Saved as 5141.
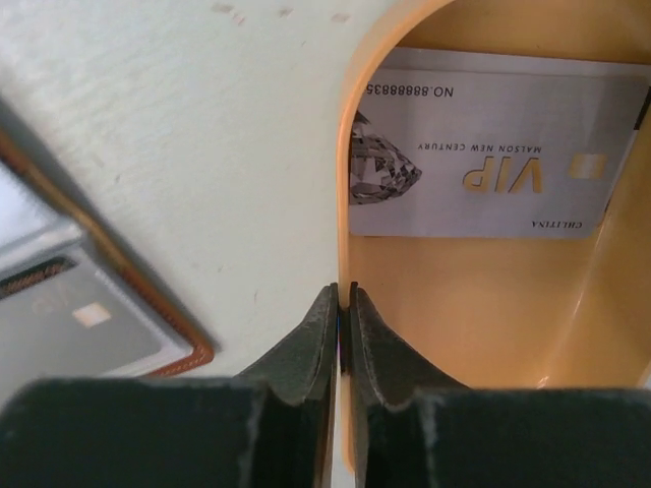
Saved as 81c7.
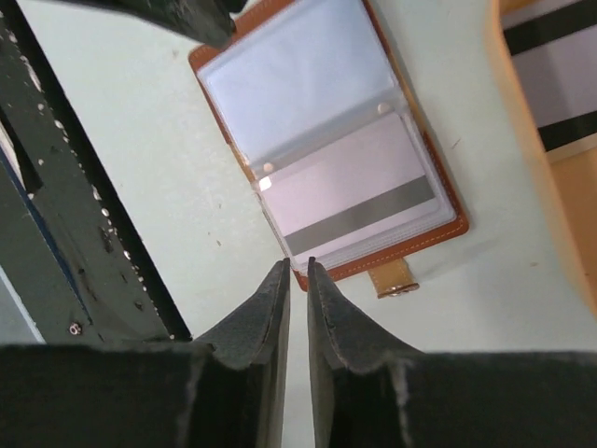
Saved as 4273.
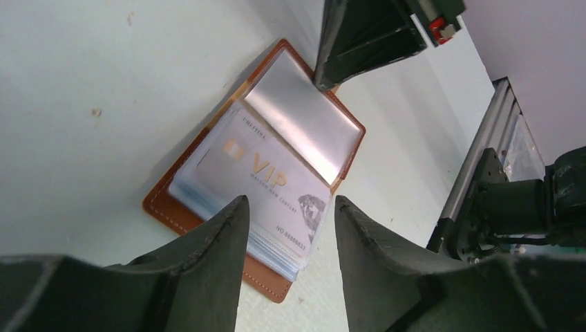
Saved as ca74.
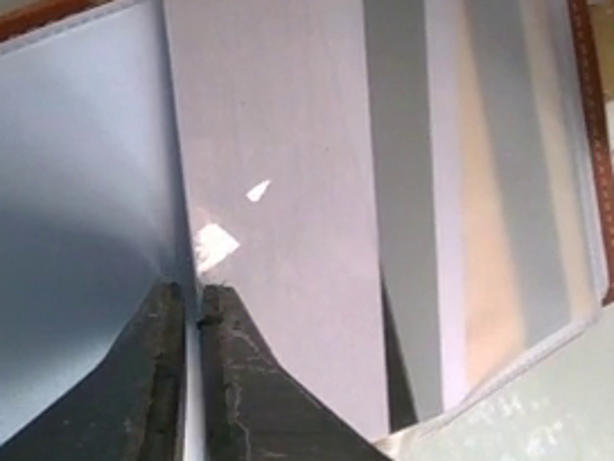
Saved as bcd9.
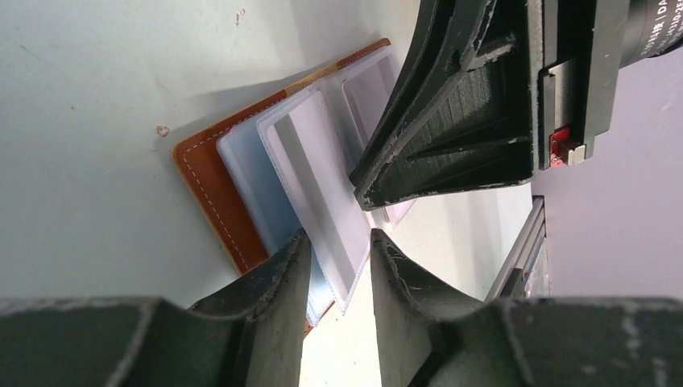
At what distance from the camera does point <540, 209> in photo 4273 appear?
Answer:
30.9 centimetres
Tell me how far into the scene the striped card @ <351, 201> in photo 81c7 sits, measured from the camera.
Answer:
21.7 centimetres
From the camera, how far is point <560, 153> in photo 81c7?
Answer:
18.8 centimetres
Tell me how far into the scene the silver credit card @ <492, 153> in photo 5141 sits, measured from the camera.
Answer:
13.9 centimetres
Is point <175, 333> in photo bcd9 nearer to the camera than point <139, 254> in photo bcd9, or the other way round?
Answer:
point <175, 333> in photo bcd9
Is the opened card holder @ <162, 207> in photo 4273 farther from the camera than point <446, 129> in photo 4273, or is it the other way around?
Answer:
point <446, 129> in photo 4273
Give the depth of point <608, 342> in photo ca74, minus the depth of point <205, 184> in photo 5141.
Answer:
8.7 centimetres
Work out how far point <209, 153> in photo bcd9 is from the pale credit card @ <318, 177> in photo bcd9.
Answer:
4.7 centimetres
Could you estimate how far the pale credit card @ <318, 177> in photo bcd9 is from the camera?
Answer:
15.2 centimetres
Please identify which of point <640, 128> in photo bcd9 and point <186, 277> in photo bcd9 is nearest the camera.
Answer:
point <186, 277> in photo bcd9
